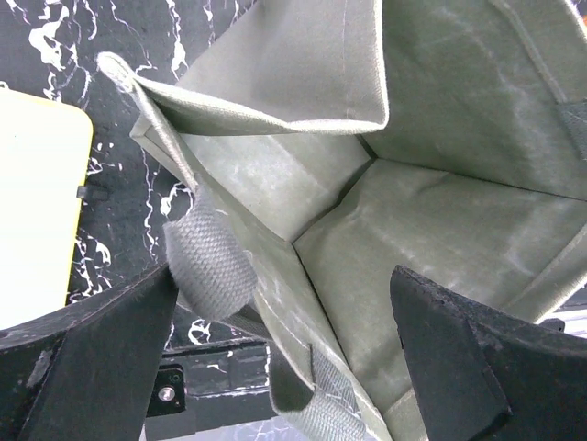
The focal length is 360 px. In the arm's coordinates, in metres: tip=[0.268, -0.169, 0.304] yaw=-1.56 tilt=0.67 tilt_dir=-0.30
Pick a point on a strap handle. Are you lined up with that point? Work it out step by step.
Strap handle: at (209, 266)
Spot straight below the gripper: (228, 182)
Error right in the picture ≈ -0.030 m
Error up in the picture ≈ 0.014 m (measured parallel to the ground, though from here the point appears below the landing spot)
Picture right, in the arm's axes = (cos(yaw), sin(yaw)) = (cos(-1.56), sin(-1.56)) = (0.011, -1.000)
Picture up, in the arm's axes = (-sin(yaw), cos(yaw)) = (1.000, 0.011)
Move = error right · picture right + error up · picture up = -0.030 · (0.011, -1.000) + 0.014 · (1.000, 0.011) = (0.014, 0.030) m
New position = tip + move = (0.268, -0.169) + (0.014, 0.030) = (0.282, -0.139) m
Length of the move = √(0.014² + 0.030²) = 0.033 m
Lined up (within 0.02 m)? 0.033 ≥ 0.02, so no
